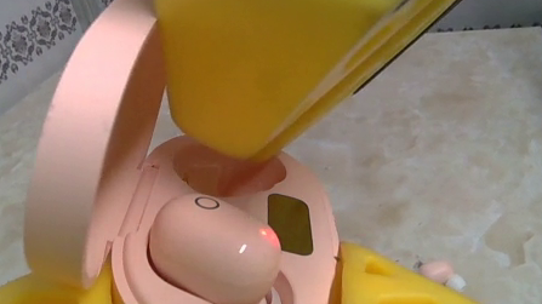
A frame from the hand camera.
Operator: If you stood facing the lens, would the lid be on your right compared to the seated pink earbud near (210, 248)?
Robot: yes
Operator: If the photo were mistakenly rotated 180 degrees and then flipped left-to-right, which side of centre would the lid be on, left or right?
Robot: left
Operator: If the items were numbered upward starting from the bottom of the picture, which of the seated pink earbud near (210, 248) or the lid gets the smaller number?
Robot: the seated pink earbud
